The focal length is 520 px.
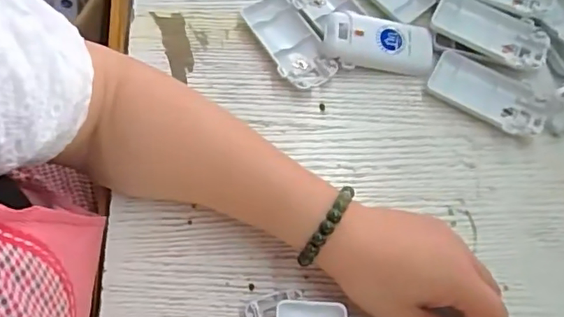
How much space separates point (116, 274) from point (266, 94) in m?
0.186

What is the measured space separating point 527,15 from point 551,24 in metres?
0.024

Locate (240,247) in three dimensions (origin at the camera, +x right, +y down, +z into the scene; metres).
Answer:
(-0.032, 0.066, 0.394)

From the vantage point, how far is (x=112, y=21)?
17.97 inches

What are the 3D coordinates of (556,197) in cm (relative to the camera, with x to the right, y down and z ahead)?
(21.2, 2.9, 42.8)

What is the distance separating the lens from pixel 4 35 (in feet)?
0.845

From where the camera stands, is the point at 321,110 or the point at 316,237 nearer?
the point at 316,237

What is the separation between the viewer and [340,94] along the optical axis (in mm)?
445

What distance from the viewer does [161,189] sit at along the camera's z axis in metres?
0.369

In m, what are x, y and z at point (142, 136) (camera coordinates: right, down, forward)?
(-0.096, -0.015, 0.352)

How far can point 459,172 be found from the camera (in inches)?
16.85

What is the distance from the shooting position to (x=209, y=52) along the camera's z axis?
0.448m

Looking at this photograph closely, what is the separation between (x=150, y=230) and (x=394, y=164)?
0.197 metres

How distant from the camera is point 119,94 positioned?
1.159ft

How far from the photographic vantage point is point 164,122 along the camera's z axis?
0.355 metres

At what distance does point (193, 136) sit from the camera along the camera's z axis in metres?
0.356

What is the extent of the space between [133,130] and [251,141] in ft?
0.266

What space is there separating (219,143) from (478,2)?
263 mm

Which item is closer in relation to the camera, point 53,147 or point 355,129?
point 53,147

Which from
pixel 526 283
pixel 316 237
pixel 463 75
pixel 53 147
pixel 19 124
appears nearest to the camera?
pixel 19 124

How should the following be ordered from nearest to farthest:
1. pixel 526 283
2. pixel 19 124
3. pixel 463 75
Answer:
1. pixel 19 124
2. pixel 526 283
3. pixel 463 75

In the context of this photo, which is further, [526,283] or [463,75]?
[463,75]
